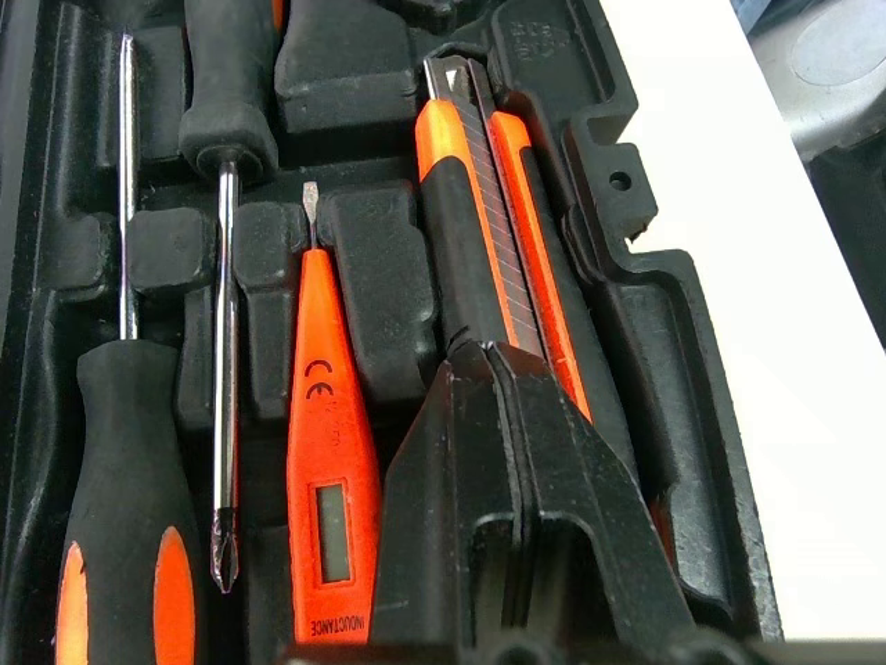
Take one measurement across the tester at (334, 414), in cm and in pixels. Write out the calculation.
Physical size: about 1.5 cm
Endpoints: (290, 414), (366, 414)
Size in the image = 366 - 290 = 76 px
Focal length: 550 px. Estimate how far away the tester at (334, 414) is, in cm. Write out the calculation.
Depth = focal length * physical size / size in the image = 550 * 1.5 / 76 = 10.9 cm
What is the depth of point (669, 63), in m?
0.167
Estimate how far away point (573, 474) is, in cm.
6.4
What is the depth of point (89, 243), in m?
0.118
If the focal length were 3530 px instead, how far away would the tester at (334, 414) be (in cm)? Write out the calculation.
Depth = focal length * physical size / size in the image = 3530 * 1.5 / 76 = 69.7 cm
